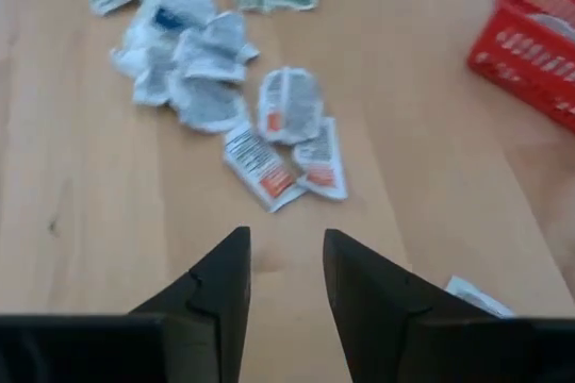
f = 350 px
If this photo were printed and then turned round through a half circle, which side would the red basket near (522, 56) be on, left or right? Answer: left
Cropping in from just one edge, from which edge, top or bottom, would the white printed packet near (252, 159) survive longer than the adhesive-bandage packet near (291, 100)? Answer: top
